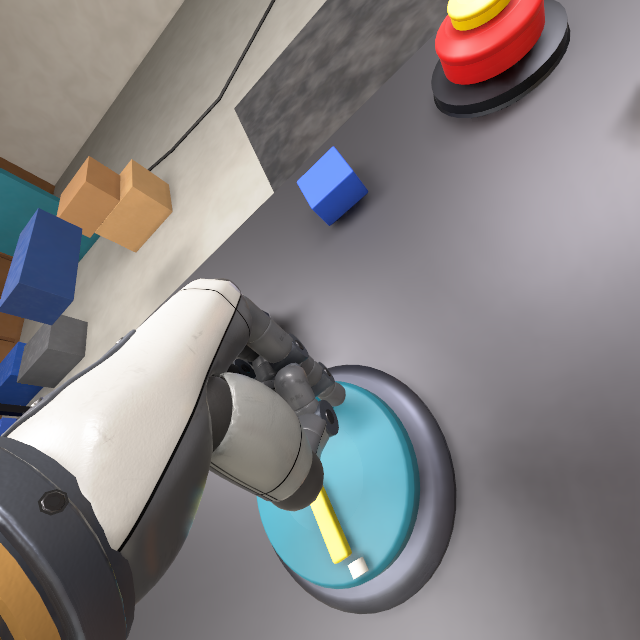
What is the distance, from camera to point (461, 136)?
0.336m

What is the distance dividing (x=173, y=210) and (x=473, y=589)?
125.25 inches

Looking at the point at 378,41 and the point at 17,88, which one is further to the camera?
the point at 17,88

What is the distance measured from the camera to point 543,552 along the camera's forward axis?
202mm

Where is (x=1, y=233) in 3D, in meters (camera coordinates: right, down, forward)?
(-3.290, -0.893, 3.457)

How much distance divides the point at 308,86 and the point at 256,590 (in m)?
0.686

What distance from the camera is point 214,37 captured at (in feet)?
12.440

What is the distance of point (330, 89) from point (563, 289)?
1.519ft

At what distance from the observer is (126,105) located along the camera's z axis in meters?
5.266

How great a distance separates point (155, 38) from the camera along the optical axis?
5535mm

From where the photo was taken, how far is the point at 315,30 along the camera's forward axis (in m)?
0.610

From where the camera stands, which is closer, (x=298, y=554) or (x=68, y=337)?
(x=298, y=554)

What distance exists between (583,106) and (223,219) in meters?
2.291

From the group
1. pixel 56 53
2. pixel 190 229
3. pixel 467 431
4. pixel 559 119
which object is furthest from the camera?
pixel 56 53

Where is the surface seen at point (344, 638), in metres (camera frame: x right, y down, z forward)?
(0.018, 0.237, 0.249)

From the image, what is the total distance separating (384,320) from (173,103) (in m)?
4.689

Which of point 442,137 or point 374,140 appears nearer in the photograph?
point 442,137

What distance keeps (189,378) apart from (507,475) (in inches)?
9.01

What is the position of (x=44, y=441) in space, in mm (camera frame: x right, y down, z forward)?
(-54, 24, 65)

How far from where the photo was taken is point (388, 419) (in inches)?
9.83

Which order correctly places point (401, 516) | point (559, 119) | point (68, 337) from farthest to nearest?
point (68, 337) → point (559, 119) → point (401, 516)

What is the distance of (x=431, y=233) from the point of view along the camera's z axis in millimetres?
320

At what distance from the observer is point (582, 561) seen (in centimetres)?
19.2
